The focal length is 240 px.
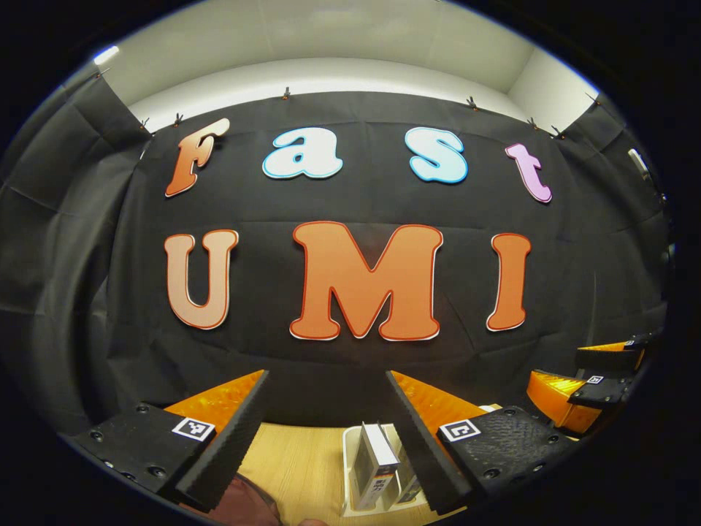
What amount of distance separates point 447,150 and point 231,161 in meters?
0.53

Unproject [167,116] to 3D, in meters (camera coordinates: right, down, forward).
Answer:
(-0.656, -0.644, 0.495)

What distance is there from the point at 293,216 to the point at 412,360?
0.41m

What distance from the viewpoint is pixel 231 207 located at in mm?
465

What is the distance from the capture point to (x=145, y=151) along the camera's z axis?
47.0cm

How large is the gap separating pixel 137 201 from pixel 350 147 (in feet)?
2.07

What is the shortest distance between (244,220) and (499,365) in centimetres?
70.5

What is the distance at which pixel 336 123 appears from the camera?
484mm

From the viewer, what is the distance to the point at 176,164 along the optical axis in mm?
479

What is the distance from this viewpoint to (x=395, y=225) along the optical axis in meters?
0.45

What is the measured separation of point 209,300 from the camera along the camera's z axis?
43.8cm

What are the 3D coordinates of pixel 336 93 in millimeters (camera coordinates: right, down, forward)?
(-20, -543, 495)

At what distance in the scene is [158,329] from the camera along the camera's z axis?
435mm

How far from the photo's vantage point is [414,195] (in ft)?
1.51
